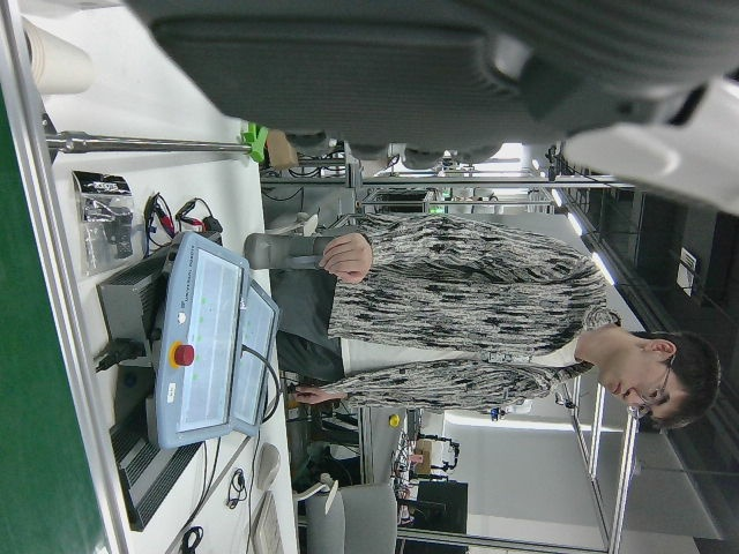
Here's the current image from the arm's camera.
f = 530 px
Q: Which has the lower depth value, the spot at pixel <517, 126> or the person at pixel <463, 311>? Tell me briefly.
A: Pretty sure it's the spot at pixel <517, 126>.
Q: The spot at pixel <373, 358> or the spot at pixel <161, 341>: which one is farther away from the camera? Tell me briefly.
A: The spot at pixel <373, 358> is further away.
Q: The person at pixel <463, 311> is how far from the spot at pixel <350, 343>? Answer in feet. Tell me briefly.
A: About 0.9 feet.
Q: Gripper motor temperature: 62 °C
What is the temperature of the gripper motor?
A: The gripper motor is at 62 °C.
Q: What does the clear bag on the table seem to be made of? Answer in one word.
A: Plastic
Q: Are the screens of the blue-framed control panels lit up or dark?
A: The screens are lit up.
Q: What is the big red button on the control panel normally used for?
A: Emergency stop
